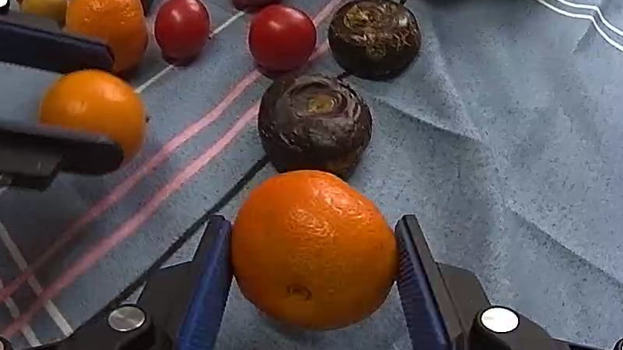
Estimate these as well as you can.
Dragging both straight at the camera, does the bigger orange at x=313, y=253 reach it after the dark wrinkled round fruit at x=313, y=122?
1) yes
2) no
2) no
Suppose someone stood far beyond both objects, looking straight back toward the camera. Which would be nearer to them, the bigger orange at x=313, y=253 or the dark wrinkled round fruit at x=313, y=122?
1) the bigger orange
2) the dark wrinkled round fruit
2) the dark wrinkled round fruit
